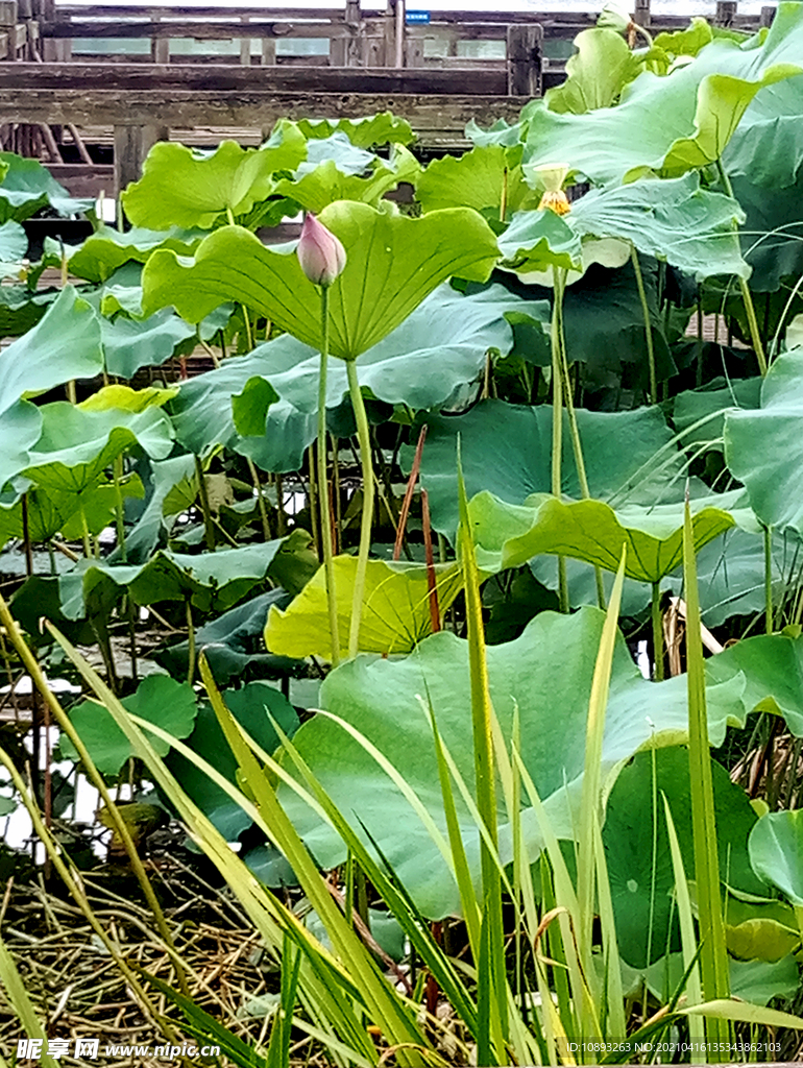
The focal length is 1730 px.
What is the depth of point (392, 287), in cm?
212.4
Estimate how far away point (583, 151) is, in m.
2.512
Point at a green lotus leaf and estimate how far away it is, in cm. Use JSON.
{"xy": [520, 696], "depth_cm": 191.9}
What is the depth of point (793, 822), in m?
1.760
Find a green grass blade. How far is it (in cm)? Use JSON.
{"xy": [705, 801], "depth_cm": 145.5}
